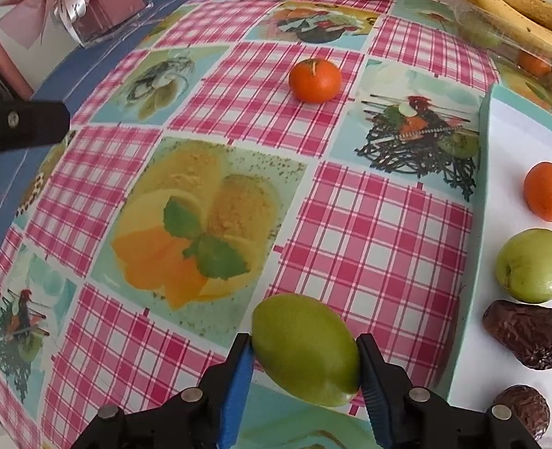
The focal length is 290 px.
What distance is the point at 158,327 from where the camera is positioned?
0.141m

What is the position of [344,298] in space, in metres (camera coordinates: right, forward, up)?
(0.033, 0.134, -0.036)

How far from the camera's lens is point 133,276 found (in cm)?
15.7

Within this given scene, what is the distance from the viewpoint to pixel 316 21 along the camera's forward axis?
24.0cm

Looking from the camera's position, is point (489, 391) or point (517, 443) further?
point (489, 391)

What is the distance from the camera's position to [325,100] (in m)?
0.181

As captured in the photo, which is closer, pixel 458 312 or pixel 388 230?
pixel 458 312

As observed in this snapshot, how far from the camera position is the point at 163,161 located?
0.623 ft

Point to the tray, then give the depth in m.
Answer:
(475, 245), 0.112 m

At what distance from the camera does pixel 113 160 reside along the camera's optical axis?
8.02 inches

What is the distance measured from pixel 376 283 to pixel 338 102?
130 mm

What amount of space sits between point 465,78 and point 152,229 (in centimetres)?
27.0

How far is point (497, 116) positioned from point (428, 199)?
0.362 ft

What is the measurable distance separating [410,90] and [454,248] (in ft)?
0.421

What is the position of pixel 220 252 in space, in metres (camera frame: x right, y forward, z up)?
(-0.030, 0.154, -0.015)

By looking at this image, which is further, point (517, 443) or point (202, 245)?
point (202, 245)

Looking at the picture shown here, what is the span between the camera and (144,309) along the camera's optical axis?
0.482ft

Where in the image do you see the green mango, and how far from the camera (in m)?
(303,349), 0.091 m

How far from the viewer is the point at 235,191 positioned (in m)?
0.169
